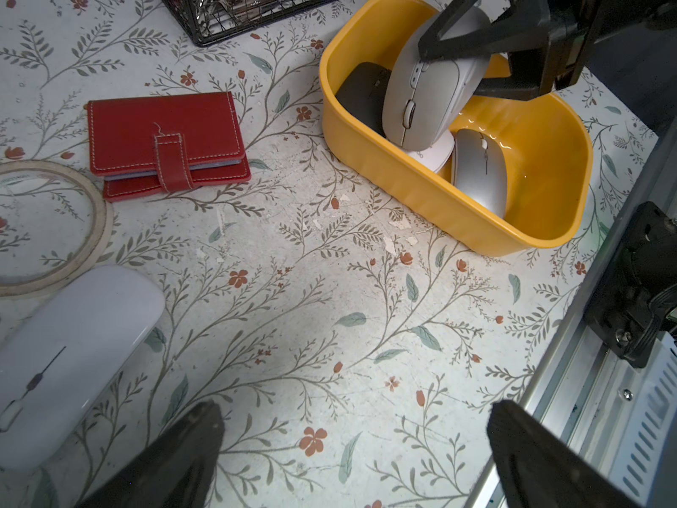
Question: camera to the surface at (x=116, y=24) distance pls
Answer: 26.6 centimetres.

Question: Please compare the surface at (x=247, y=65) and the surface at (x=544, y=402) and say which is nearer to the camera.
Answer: Should be the surface at (x=544, y=402).

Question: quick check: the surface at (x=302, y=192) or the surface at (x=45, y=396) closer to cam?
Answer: It's the surface at (x=45, y=396).

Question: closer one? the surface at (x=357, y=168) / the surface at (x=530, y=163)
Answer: The closer one is the surface at (x=357, y=168).

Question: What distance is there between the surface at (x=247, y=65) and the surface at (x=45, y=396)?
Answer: 28.2 centimetres or so.

